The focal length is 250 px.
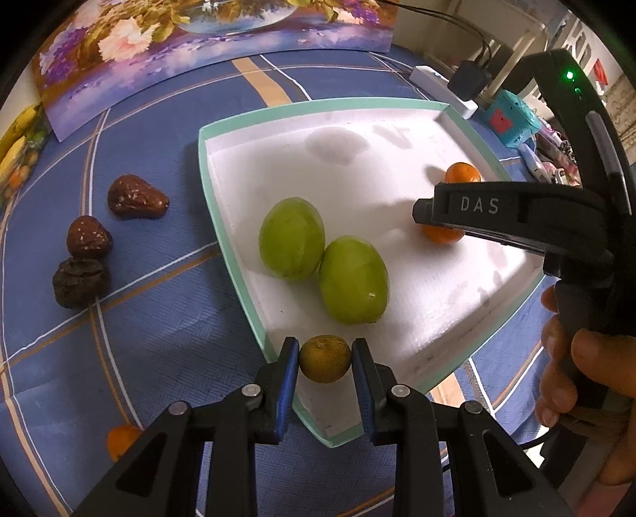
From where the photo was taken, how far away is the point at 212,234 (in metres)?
0.155

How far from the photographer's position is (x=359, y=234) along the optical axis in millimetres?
172

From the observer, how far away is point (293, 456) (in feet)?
0.406

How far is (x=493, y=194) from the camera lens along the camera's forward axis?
69 mm

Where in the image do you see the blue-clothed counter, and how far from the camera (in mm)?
[159, 310], 135 mm

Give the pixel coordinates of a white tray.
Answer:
[222,206]

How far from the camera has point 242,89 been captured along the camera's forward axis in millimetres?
199

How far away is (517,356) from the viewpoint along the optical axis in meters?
0.171

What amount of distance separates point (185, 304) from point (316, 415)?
10.8cm

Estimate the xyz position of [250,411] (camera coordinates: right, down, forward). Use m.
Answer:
(-0.023, 0.042, 0.068)

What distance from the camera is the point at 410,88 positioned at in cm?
26.8

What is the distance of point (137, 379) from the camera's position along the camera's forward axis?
11.8 cm

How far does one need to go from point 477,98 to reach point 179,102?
0.558m

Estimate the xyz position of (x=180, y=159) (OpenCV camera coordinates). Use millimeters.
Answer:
(-121, -103, 165)

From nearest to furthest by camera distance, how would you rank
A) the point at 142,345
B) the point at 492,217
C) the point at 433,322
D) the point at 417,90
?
the point at 492,217 < the point at 142,345 < the point at 433,322 < the point at 417,90

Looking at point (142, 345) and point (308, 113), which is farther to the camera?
point (308, 113)

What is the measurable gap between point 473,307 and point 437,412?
14.0 cm

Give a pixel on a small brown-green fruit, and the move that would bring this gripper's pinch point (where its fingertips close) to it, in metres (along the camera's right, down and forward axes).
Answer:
(325,358), offset (0.002, 0.002, -0.022)

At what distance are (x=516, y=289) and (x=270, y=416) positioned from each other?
244mm

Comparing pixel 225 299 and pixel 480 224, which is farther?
pixel 225 299
